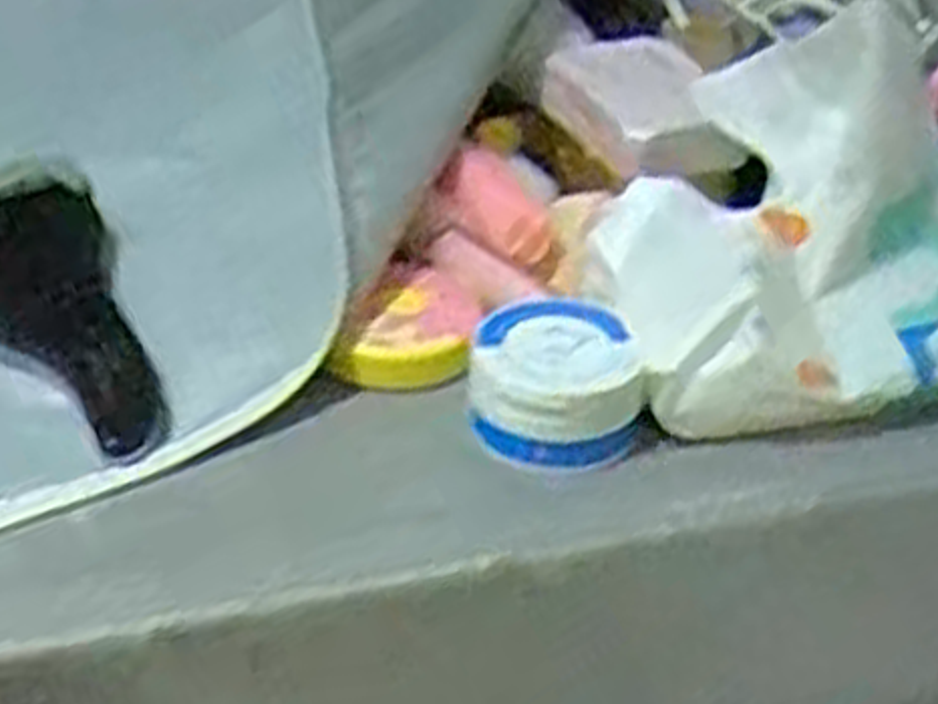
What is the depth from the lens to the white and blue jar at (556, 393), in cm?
61.0
